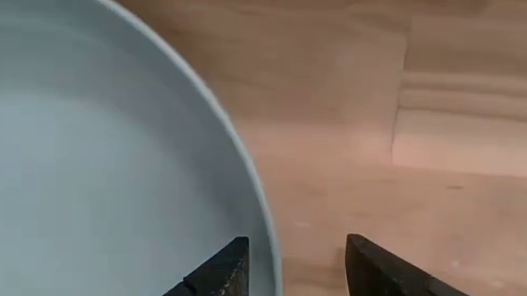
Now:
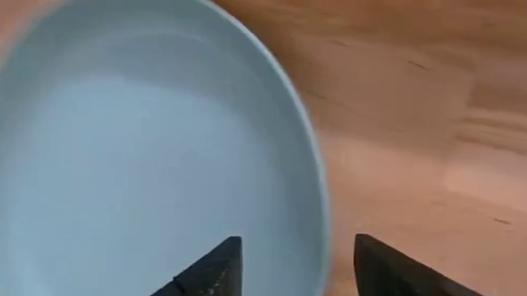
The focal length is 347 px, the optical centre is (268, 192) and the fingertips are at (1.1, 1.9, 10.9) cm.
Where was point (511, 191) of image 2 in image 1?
[458, 154]
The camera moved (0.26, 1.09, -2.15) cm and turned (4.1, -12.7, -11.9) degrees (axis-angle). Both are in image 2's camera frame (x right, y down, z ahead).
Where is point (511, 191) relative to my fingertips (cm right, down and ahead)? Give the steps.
In image 1: (458, 154)
Lens distortion: small
Without the rotation = (458, 154) rotated by (-4.1, 12.7, 11.9) degrees = (575, 230)
Disparity in x = 575 - 511 = 64 px
Pixels from centre = 575 - 268 = 307 px
Depth = (focal length * move right - pixels from centre * move ahead) / disparity = (347 * 0.26 - 307 * (-2.15)) / 64 = (90.22 - (-660.05)) / 64 = 750.27 / 64 = 11.7 cm
Right of the camera = (x - centre x) * depth / focal length = (511 - 268) * 11.7 / 347 = 8.2 cm
Down from the camera = (y - centre y) * depth / focal length = (191 - 192) * 11.7 / 347 = 0.0 cm
From the fingertips = (right, down, depth) - fingertips = (8.2, 0.0, 11.7) - (1.1, 1.9, 10.9) = (7.1, -1.9, 0.8) cm
Would closing now pinch that exact spot? no
